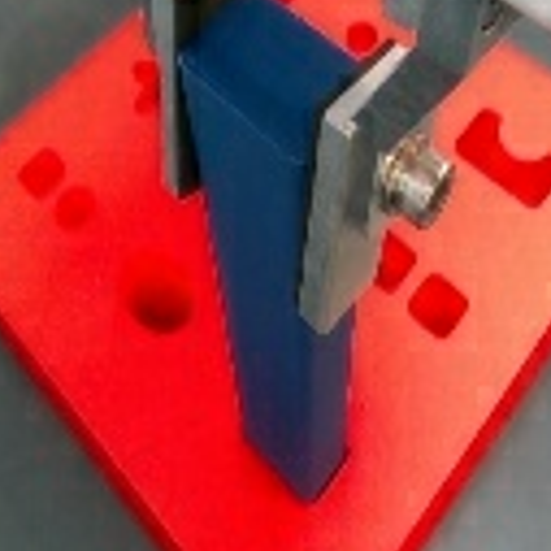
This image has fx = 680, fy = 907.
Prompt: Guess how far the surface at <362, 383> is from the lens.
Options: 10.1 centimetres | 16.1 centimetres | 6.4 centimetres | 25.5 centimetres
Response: 25.5 centimetres

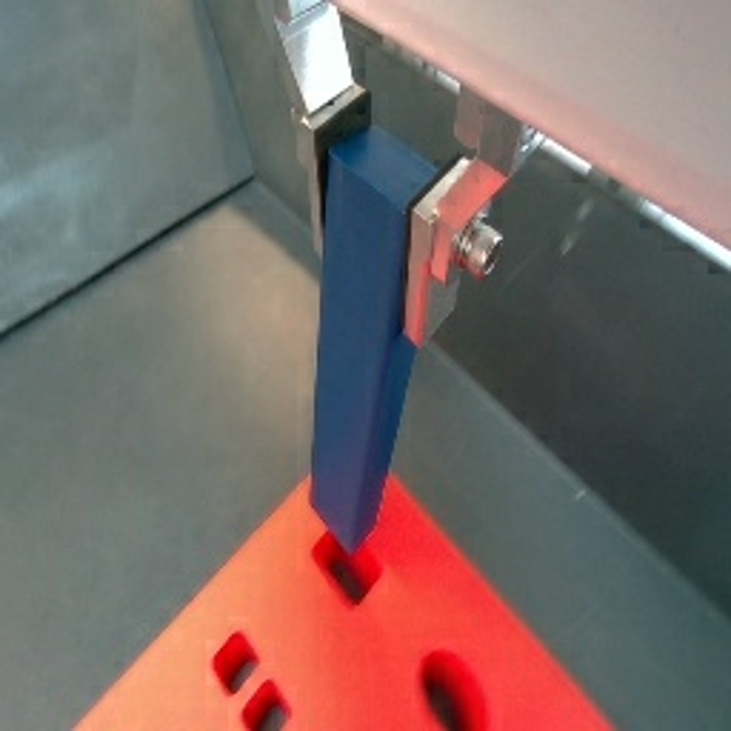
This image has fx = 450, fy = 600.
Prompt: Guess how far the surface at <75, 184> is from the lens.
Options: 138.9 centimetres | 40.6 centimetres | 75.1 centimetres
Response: 40.6 centimetres

